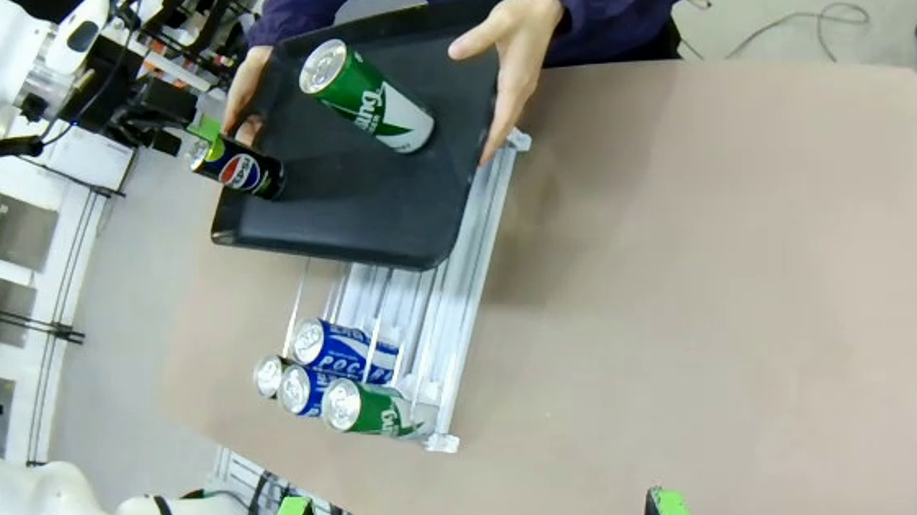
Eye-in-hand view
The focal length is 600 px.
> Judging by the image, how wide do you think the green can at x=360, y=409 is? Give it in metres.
0.047 m
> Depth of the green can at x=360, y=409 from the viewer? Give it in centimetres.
54.8 cm
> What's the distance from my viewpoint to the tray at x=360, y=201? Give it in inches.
23.2 in
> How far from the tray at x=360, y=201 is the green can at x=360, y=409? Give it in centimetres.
20.9 cm
